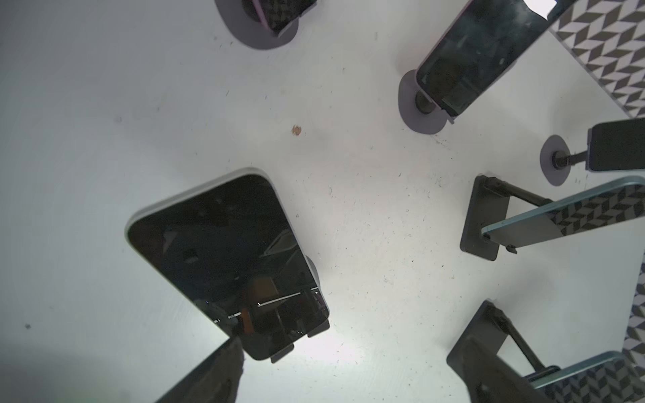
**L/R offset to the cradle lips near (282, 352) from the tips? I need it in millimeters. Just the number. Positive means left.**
53

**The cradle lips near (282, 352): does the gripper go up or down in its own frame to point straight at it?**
down

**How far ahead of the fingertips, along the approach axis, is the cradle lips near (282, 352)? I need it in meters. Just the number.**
0.064

